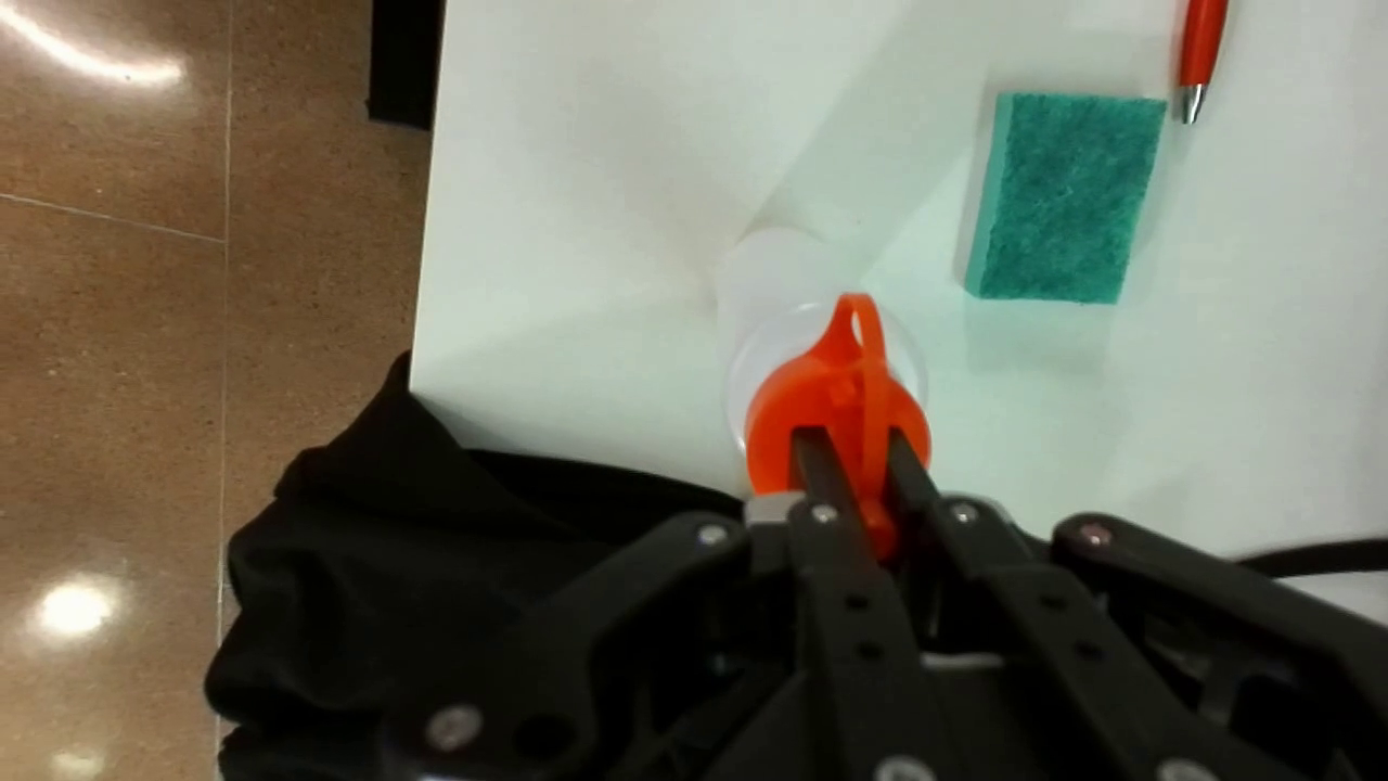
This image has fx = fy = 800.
Input: How wide is the green sponge, so I know how far to open the claw?
Output: Approx. 6.3 cm.
Input: Is the green sponge farther from the camera than the orange lid, or is it the other way around?
Output: The green sponge.
Input: How far is the green sponge near column 1071, row 155 to the orange lid near column 831, row 388?
Output: Approx. 21.4 cm.
